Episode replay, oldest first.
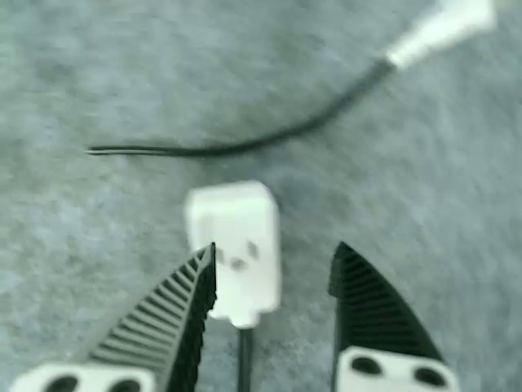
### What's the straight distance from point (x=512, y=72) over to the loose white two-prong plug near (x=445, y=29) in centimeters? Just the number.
3.8

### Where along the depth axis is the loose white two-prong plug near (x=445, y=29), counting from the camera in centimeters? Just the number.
16.3

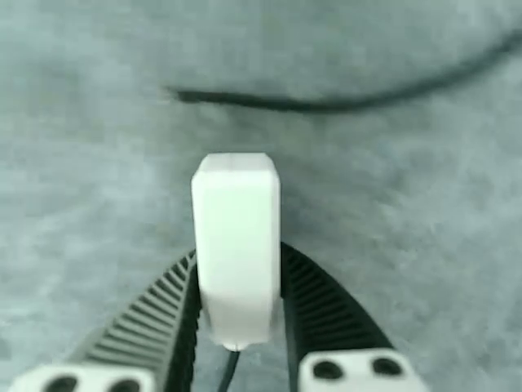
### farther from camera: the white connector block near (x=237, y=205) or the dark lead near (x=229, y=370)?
dark lead

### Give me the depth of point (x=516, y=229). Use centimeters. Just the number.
13.3

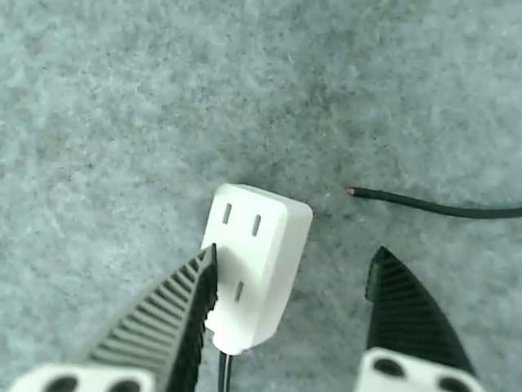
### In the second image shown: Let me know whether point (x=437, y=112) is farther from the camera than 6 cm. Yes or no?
Yes.

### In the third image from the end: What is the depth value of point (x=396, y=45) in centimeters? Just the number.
16.1

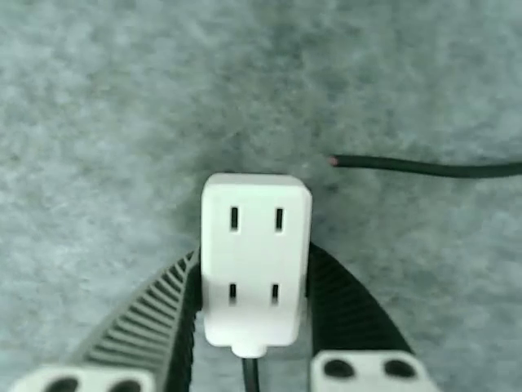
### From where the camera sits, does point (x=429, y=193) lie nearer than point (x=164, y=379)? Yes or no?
No.

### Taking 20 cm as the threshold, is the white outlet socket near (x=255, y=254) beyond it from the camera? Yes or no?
No.

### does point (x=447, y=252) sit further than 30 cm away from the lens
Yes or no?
No.

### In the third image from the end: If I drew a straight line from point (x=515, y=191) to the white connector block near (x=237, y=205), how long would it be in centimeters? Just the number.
10.0

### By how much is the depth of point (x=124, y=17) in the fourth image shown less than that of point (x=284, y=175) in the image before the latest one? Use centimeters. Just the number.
3.9

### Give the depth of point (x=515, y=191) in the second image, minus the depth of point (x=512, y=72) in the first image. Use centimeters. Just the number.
-3.8

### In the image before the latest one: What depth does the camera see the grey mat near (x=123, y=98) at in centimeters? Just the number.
13.3

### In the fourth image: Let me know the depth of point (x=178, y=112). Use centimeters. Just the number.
10.6

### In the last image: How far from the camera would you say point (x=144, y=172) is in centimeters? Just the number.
11.1

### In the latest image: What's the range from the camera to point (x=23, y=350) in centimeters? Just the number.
13.0

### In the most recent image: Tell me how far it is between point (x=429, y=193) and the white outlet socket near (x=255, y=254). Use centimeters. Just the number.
5.9

